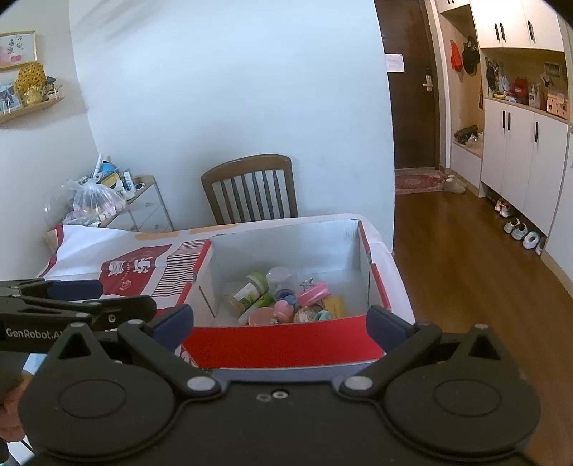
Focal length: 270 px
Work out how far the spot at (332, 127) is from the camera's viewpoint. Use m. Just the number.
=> 1.142
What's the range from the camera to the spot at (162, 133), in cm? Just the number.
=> 118.8
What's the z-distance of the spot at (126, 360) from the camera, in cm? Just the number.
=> 7.3
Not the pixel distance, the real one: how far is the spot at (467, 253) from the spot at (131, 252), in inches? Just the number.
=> 73.8
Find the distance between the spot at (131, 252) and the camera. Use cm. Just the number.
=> 71.2
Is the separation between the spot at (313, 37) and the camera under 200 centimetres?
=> Yes.
